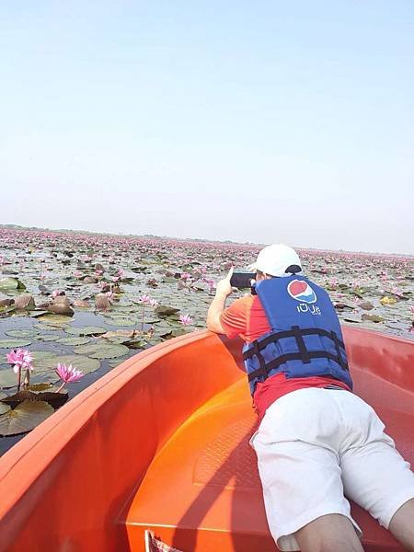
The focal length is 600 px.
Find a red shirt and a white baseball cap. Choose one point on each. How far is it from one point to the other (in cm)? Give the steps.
Red shirt: at (249, 331), depth: about 259.9 cm
White baseball cap: at (276, 260), depth: about 270.5 cm
Offset in the image plane: about 33.2 cm
Depth offset = 270.5 - 259.9 = 10.6 cm
Straight-line distance = sqrt(offset in the image plane^2 + depth offset^2) = sqrt(33.2^2 + 10.6^2) = 34.9 cm
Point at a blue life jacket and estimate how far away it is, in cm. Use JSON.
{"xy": [296, 333], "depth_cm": 242.5}
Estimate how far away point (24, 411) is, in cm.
299.4
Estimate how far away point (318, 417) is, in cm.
215.8
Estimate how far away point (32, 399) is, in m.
3.077
